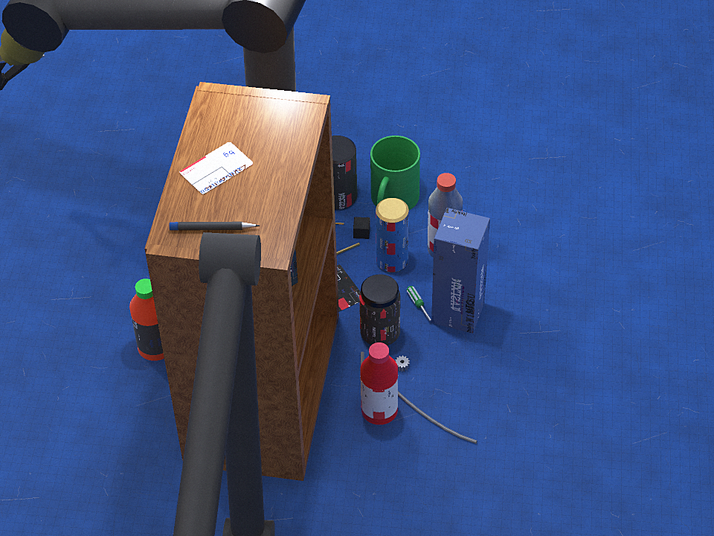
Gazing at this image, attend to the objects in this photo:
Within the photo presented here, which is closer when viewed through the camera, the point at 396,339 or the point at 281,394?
the point at 281,394

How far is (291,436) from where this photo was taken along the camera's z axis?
2.419 meters

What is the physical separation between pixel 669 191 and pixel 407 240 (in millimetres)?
484

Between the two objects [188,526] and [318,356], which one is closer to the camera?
[188,526]

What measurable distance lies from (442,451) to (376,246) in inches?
15.15

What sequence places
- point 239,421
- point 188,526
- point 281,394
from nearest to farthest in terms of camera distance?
point 188,526 < point 239,421 < point 281,394

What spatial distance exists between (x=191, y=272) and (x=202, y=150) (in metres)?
0.192

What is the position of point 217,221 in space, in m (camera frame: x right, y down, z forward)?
(-0.182, -0.061, 2.175)

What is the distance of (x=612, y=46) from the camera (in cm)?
309.8

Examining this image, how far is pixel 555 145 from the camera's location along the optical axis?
2.940 meters

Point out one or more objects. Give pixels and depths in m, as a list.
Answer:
- block [361, 228]: 2.791 m
- mug [395, 170]: 2.879 m

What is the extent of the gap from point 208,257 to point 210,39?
1262mm

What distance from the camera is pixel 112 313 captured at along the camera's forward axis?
8.919 ft

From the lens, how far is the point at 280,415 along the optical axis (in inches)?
93.78

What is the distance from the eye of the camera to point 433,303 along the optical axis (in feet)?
8.704

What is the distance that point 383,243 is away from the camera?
270.6 cm

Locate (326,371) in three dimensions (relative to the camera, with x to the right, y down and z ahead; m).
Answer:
(-0.048, 0.163, 2.637)

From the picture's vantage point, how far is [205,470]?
1869mm
